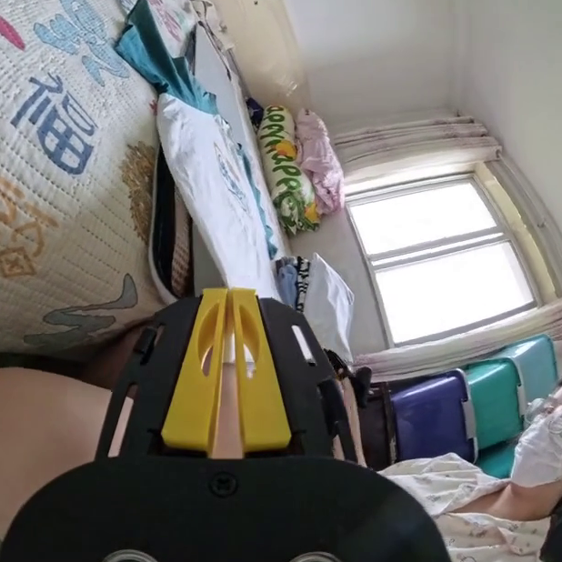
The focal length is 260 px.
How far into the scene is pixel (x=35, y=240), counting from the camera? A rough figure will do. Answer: The depth is 17 cm.
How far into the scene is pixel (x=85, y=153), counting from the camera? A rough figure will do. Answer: The depth is 21 cm.
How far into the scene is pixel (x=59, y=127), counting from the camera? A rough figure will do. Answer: The depth is 17 cm.
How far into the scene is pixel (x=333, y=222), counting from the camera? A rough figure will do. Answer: The depth is 288 cm.
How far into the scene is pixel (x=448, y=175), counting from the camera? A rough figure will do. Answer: The depth is 313 cm.
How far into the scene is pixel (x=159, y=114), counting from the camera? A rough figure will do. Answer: The depth is 43 cm.
